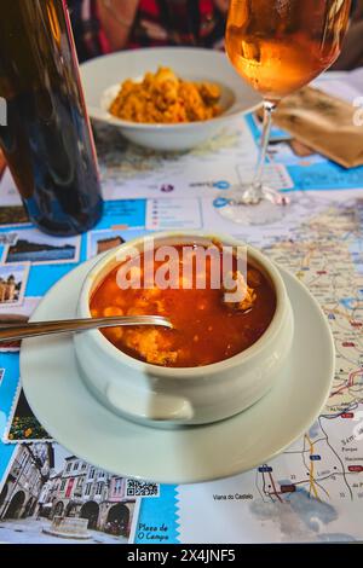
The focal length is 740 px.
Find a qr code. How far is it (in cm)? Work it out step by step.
Location: (142, 488)
Opposite edges: (126, 487), (159, 491)
Size in the image = √((159 - 126)² + (491 - 487)²) = 33 px
Real size ≈ 1.9 cm
Distance = focal length · real size / size in the image = 740 · 1.9 / 33 = 42.6 cm
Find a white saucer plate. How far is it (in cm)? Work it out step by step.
Location: (185, 442)
Opposite edges: (28, 401), (323, 404)
Size in the image = √((323 - 28)² + (404 - 401)²) = 295 px
Real size ≈ 17.2 cm
Distance = focal length · real size / size in the image = 740 · 17.2 / 295 = 43.1 cm
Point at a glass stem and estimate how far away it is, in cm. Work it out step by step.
Location: (263, 151)
Opposite edges: (255, 201), (270, 102)
Size in the image = √((270 - 255)² + (201 - 102)²) = 100 px
Real size ≈ 8.6 cm
Distance = focal length · real size / size in the image = 740 · 8.6 / 100 = 63.6 cm
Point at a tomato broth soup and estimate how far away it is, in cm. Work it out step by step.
Location: (186, 316)
Opposite edges: (92, 316), (271, 318)
Size in the image = √((271 - 92)² + (318 - 316)²) = 179 px
Real size ≈ 10.9 cm
Distance = focal length · real size / size in the image = 740 · 10.9 / 179 = 45.1 cm
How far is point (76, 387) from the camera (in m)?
0.450
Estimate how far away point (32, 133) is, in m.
0.519
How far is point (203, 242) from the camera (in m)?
0.496
